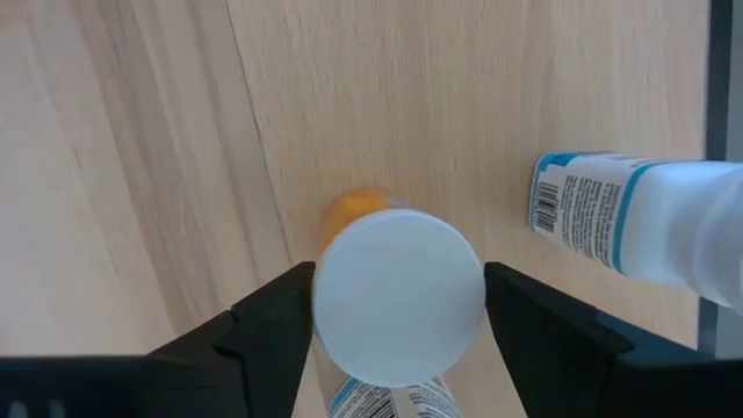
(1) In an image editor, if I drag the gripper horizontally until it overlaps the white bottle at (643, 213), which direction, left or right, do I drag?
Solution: right
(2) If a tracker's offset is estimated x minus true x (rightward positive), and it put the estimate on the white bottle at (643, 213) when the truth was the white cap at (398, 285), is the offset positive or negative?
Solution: positive
